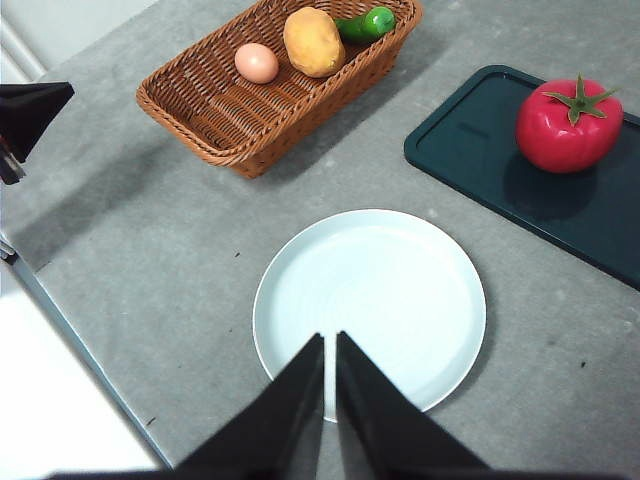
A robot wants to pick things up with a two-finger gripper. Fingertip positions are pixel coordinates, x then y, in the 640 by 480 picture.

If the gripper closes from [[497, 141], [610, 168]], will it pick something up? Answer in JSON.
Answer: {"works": false, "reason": "slips"}

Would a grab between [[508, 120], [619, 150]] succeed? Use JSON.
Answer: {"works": true}

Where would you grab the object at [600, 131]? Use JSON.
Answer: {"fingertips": [[510, 117], [624, 138]]}

